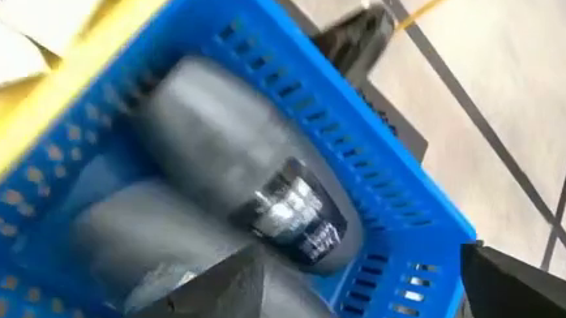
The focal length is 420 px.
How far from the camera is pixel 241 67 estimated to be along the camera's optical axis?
5.95 inches

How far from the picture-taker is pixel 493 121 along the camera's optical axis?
1.736 meters

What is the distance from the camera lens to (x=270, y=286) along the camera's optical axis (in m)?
0.139

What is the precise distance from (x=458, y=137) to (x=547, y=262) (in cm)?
85.3

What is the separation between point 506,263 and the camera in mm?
84

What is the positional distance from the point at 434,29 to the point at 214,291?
67.20 inches

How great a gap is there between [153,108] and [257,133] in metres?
0.032

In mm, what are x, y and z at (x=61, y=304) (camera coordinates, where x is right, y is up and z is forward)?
(-71, -47, 139)

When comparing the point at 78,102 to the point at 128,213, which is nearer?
the point at 78,102

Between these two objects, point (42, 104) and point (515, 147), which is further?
point (515, 147)

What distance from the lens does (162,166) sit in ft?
0.466

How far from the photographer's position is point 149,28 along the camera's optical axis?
0.113m

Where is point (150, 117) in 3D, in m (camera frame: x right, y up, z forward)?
(-0.040, 0.012, 0.134)

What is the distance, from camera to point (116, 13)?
0.105 m

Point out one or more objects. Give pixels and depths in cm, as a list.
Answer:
- blue slotted plastic bin [393,187]: 17.1 cm

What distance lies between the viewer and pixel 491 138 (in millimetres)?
1710

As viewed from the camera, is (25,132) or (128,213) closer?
(25,132)

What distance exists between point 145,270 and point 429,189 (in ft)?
0.355
